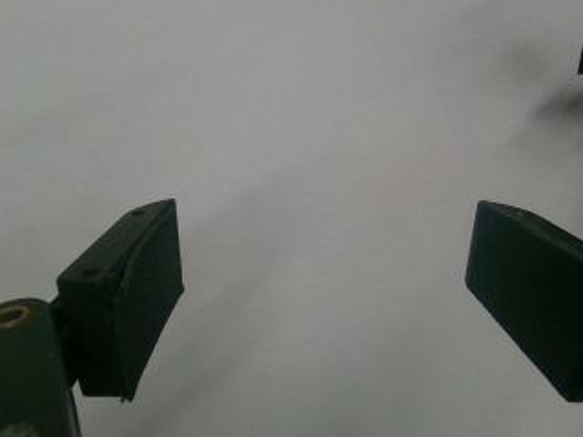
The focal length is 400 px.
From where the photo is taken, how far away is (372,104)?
0.24 metres

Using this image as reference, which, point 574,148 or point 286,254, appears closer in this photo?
point 286,254

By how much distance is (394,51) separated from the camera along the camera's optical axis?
26.7 centimetres

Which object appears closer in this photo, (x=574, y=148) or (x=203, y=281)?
(x=203, y=281)

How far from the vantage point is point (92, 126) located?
0.18 metres

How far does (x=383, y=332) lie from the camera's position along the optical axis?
177 mm

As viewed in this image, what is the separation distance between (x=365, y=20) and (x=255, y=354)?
0.758ft

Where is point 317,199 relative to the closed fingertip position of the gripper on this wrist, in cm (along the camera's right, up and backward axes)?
(0.5, 1.1, -8.5)

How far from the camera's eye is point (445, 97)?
264mm

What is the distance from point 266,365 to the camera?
0.16 m

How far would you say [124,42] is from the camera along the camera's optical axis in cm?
20.1

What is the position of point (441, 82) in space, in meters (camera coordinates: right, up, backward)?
(0.101, 0.092, -0.269)

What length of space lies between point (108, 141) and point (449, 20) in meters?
0.27

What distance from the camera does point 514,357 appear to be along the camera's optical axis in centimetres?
19.3

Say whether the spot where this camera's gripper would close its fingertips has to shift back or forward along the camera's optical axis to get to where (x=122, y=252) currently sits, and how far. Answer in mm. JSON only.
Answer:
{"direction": "back", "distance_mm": 39}

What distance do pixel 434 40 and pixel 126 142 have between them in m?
0.23

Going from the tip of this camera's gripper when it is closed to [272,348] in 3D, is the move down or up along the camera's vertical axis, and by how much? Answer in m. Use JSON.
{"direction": "down", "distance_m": 0.050}

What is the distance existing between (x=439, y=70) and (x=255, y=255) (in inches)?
7.69

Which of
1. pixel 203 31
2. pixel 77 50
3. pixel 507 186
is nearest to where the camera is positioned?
pixel 77 50

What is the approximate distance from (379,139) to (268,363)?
139mm

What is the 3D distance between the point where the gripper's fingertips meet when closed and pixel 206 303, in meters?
0.07

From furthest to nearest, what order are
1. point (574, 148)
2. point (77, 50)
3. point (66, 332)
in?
point (574, 148)
point (77, 50)
point (66, 332)

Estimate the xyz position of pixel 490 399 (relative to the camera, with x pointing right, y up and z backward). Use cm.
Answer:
(9.0, -8.2, -18.0)

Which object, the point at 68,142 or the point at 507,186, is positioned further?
the point at 507,186

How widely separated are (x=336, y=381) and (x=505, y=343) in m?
0.09

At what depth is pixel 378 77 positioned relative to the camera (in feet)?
0.82

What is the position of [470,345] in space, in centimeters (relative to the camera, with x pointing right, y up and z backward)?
(8.5, -6.0, -18.9)
